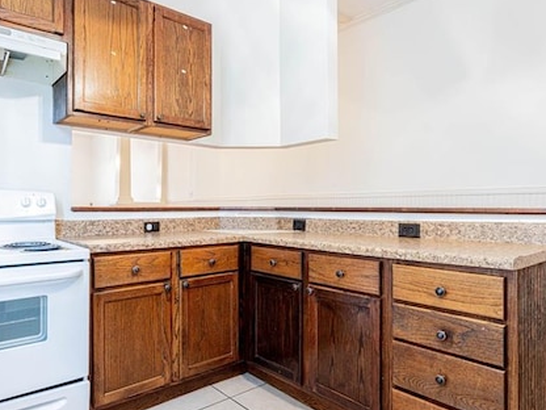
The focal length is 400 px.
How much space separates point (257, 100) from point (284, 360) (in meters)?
1.77

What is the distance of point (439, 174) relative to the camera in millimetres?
3461

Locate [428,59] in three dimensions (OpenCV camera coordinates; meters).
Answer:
(1.31, -1.23, 3.48)

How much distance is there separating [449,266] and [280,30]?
2.09m

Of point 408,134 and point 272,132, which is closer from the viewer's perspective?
point 272,132

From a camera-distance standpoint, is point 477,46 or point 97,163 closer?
point 97,163

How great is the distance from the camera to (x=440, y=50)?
3407 mm

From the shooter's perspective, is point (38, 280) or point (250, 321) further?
point (250, 321)

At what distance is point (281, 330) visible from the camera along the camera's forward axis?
7.35 ft

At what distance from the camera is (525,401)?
57.5 inches

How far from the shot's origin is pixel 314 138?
2702 millimetres

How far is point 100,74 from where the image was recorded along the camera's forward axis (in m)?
2.08

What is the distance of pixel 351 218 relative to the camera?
2.51 metres

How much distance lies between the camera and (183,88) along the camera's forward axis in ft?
8.08

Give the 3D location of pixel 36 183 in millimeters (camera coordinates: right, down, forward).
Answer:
(-1292, -118, 2110)

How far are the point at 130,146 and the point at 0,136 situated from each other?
790 mm

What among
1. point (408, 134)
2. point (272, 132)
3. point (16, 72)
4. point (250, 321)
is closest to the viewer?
point (16, 72)

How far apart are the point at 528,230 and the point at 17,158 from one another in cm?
250

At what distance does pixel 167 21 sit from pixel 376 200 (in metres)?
2.44

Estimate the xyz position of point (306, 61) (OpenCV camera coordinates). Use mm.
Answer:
(220, -977, 2726)

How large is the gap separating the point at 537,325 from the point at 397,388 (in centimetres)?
57

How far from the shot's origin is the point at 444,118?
3408mm

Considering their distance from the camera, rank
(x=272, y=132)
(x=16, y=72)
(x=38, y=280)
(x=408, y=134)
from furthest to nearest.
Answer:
(x=408, y=134), (x=272, y=132), (x=16, y=72), (x=38, y=280)
